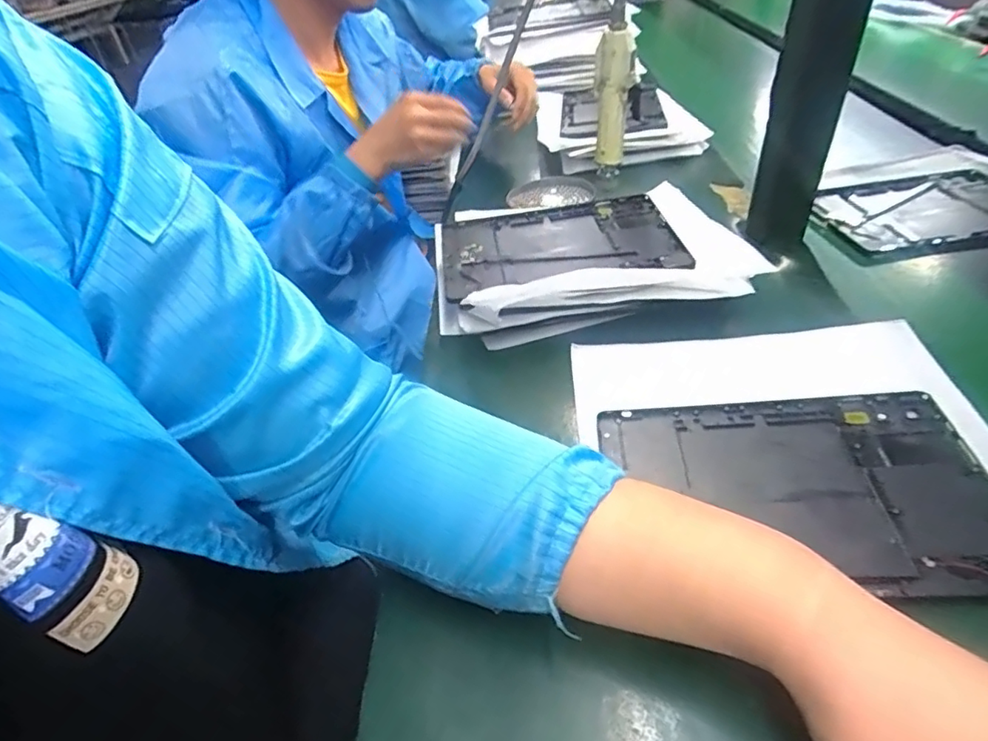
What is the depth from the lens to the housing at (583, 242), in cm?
57.4
